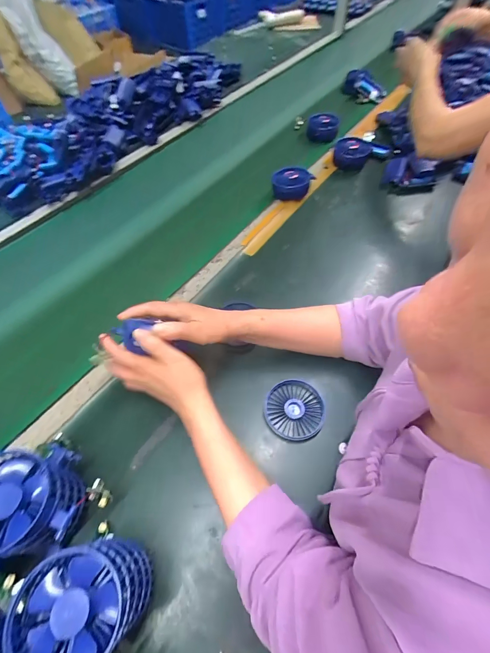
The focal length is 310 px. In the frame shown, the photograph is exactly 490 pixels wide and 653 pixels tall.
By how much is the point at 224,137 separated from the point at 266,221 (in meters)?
0.531

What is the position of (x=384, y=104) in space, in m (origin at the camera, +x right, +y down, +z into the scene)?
(0.425, -0.675, 0.947)

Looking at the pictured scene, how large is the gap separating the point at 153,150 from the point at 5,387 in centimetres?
67.7

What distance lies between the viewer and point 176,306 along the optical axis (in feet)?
1.373

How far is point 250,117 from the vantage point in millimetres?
1015

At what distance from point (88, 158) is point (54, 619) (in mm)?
844

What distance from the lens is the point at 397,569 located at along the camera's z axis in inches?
7.16

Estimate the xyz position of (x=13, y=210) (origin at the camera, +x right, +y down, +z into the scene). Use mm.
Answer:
(-527, -265, 709)

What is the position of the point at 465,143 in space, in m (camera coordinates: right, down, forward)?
(0.417, -0.346, 0.590)

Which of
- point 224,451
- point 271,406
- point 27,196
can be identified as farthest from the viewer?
point 27,196

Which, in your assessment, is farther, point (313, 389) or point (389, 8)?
point (389, 8)

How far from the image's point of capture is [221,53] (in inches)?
48.28

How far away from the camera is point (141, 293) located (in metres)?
0.715

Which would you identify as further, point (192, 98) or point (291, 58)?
point (291, 58)

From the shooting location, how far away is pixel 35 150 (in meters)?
0.774

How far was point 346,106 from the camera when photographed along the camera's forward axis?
3.060 ft

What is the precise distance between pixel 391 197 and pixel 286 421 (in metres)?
0.596

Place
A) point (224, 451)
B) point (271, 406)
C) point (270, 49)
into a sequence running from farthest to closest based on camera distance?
1. point (270, 49)
2. point (271, 406)
3. point (224, 451)

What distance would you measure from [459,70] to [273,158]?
0.649m

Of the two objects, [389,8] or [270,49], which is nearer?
[270,49]

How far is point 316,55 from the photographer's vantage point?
1.180 metres

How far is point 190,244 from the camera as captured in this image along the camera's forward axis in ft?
2.619

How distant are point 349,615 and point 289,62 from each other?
1.501m
